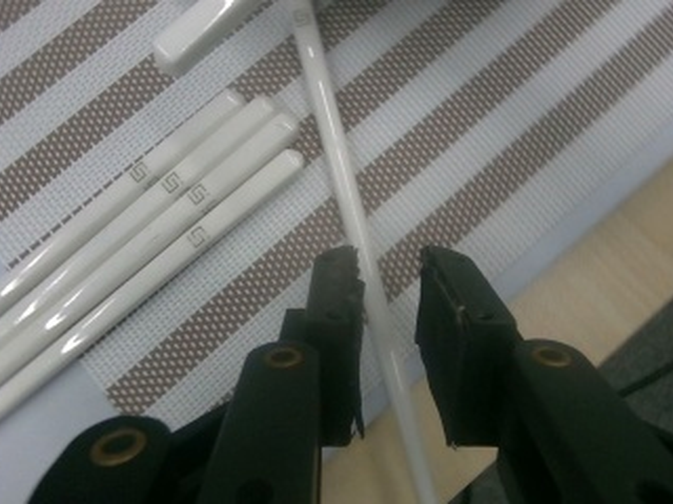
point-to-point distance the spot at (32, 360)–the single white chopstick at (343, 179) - 0.10 metres.
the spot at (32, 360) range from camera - 0.13 metres.
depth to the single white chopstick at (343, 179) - 0.13 metres.
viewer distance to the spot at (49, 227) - 0.13 metres.
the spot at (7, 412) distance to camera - 0.12 metres.
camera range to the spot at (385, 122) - 0.14 metres.
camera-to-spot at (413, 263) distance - 0.13 metres.
